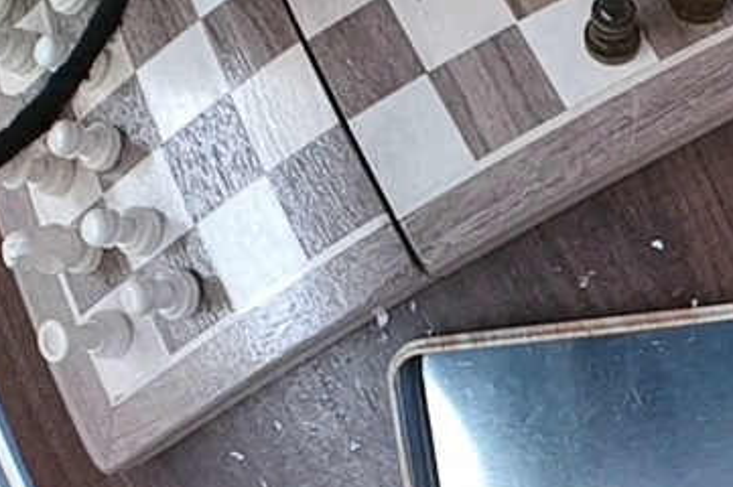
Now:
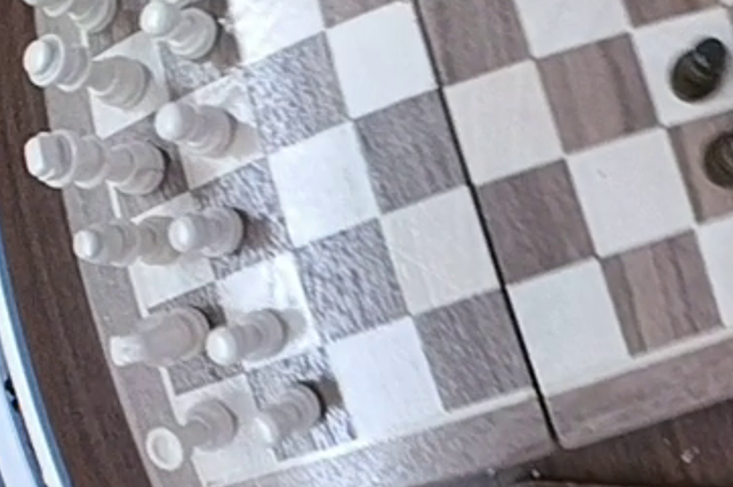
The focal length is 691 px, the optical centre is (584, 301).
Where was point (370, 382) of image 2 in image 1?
[238, 248]
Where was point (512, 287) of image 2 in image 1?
[352, 120]
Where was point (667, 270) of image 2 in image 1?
[496, 68]
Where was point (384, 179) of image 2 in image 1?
[232, 58]
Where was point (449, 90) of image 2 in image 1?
out of view
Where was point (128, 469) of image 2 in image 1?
[65, 426]
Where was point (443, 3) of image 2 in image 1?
out of view
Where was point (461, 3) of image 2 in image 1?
out of view
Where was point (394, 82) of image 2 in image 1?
out of view
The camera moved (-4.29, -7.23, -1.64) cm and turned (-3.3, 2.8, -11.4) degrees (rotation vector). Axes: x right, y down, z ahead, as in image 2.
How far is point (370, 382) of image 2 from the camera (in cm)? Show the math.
In image 1: (238, 248)
Lens distortion: too large to triangulate
Estimated depth ≈ 20.0 cm
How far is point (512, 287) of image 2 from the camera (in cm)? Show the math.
In image 1: (352, 120)
Lens distortion: too large to triangulate
Estimated depth ≈ 19.8 cm
